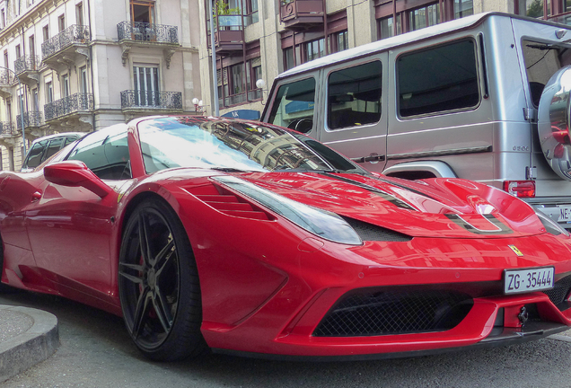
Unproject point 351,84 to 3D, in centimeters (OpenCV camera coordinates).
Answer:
(64, -105, 618)

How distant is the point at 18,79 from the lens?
3806cm

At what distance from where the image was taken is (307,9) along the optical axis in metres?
20.9

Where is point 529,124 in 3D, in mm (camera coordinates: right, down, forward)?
(1870, -534, 4918)

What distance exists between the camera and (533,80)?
5172 millimetres

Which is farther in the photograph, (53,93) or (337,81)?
(53,93)

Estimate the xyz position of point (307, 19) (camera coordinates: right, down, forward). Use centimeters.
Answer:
(72, -571, 2095)

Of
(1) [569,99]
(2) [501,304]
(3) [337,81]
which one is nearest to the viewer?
(2) [501,304]

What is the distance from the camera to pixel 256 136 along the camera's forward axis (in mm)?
3594

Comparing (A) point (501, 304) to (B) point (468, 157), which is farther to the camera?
(B) point (468, 157)

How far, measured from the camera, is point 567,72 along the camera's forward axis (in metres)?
4.86

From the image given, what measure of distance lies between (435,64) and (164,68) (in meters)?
30.4

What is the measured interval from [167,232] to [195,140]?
770 millimetres

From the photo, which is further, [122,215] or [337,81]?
[337,81]

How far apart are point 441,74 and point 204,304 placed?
362 centimetres

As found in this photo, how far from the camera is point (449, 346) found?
2277mm

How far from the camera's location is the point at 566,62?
5.61 m

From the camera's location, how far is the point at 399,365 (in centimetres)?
270

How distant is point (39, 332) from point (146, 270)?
59 centimetres

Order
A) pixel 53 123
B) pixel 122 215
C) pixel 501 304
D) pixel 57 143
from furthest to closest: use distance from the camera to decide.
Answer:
pixel 53 123 → pixel 57 143 → pixel 122 215 → pixel 501 304

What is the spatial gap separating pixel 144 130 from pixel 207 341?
1389 millimetres

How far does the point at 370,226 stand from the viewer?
7.86 feet

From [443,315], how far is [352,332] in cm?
37
